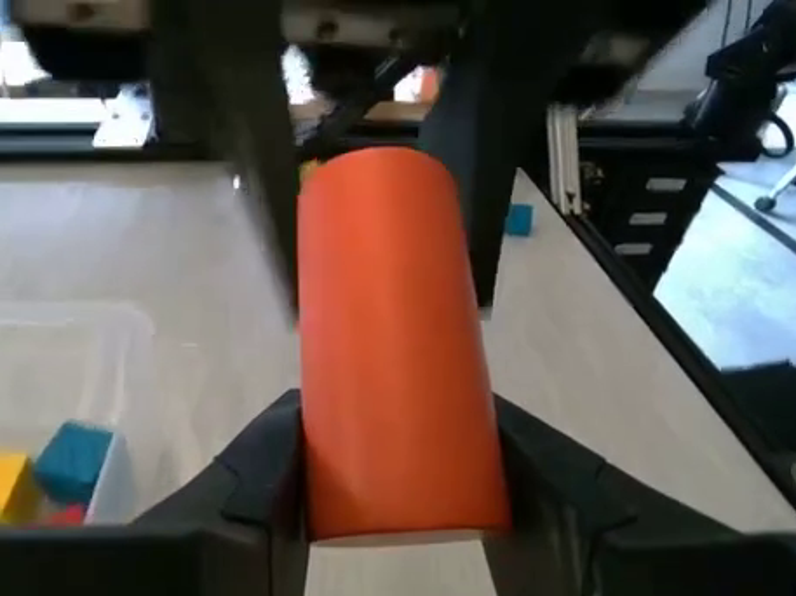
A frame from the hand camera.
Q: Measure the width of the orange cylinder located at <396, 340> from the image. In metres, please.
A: 0.028 metres
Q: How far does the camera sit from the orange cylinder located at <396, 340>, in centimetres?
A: 8.2 centimetres
